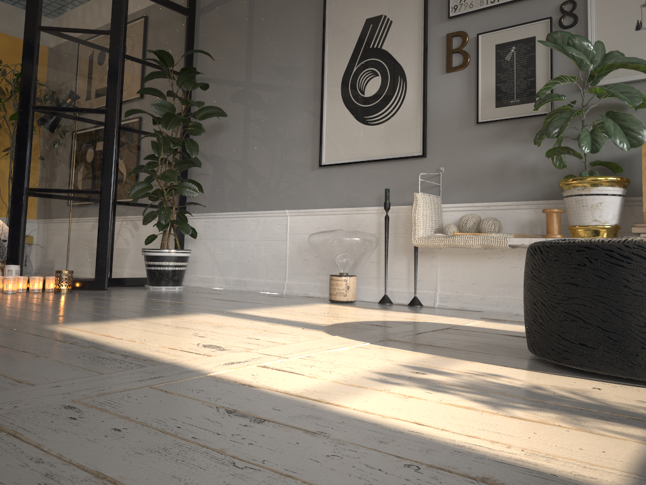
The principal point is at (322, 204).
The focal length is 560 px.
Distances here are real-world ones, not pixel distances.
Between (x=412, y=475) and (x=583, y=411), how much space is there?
508 mm

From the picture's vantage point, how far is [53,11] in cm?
382

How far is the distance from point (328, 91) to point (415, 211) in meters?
1.22

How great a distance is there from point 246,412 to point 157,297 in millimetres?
2574

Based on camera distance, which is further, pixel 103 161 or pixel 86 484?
pixel 103 161

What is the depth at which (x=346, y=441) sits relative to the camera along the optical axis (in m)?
0.85

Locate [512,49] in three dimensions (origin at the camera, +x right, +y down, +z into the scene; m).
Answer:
(1.05, -0.86, 3.09)

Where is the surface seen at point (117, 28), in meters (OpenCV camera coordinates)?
(-1.41, -1.21, 3.84)

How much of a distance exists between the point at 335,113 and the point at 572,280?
261 centimetres

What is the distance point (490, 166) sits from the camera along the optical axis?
10.3ft

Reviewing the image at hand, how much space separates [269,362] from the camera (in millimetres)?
1449

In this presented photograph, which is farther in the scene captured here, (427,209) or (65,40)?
(65,40)

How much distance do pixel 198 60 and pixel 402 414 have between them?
171 inches

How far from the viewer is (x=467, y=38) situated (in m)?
3.27

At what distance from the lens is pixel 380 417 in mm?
984

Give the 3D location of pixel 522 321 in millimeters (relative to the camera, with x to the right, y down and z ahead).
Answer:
(919, 539, 2577)

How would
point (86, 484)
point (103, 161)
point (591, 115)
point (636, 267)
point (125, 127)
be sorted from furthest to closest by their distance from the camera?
point (125, 127) → point (103, 161) → point (591, 115) → point (636, 267) → point (86, 484)

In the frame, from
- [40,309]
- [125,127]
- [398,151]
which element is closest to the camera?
[40,309]

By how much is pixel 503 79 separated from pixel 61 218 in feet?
9.57

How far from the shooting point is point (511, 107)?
3.06m

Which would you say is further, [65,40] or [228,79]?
[228,79]

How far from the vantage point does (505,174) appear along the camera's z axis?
3.08m

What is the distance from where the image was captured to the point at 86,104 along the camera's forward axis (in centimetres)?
379
